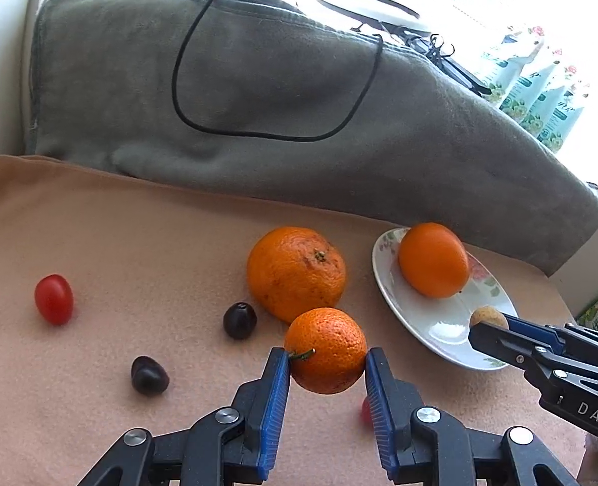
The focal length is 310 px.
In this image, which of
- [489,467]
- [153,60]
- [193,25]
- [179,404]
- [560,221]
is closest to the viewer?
[489,467]

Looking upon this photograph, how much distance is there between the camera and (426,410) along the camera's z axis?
0.229 ft

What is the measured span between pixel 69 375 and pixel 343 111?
0.29 meters

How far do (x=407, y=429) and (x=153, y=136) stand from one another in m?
0.30

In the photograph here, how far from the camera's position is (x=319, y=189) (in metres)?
0.29

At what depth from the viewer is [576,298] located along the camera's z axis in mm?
537

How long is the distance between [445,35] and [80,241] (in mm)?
654

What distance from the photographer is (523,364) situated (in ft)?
0.41

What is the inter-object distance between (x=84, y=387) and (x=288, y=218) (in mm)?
232

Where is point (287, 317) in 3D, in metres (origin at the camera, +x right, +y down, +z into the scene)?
(-0.008, 0.051, 0.207)

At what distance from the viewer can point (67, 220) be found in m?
0.22

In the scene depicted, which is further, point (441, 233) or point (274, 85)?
point (441, 233)

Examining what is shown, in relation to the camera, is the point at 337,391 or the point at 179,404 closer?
the point at 337,391

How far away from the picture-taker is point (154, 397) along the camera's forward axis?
15.2cm

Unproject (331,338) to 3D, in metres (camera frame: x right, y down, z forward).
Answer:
(0.012, 0.035, 0.110)

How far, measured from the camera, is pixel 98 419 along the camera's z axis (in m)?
0.13

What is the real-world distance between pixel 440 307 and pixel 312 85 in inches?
9.38

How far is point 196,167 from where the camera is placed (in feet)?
0.90

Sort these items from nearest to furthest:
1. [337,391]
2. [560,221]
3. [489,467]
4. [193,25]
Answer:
[489,467] → [337,391] → [193,25] → [560,221]

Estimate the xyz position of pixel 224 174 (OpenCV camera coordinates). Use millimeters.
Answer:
(-68, -63, 274)

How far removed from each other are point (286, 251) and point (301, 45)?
0.540ft

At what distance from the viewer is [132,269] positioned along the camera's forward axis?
8.39 inches

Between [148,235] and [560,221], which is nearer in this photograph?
[148,235]
